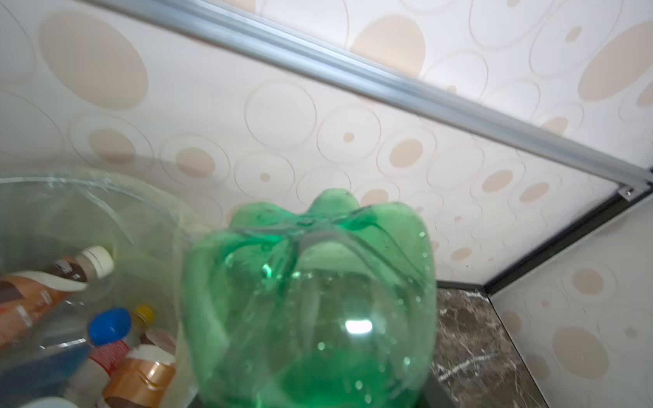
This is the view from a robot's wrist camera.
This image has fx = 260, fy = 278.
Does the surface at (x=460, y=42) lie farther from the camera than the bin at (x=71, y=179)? Yes
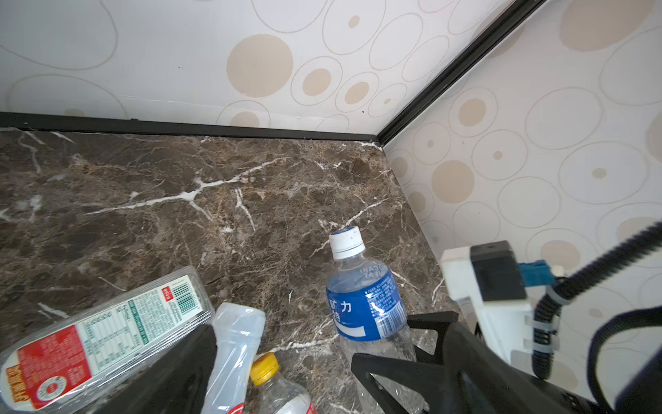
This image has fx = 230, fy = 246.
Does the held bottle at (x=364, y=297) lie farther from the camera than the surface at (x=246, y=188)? No
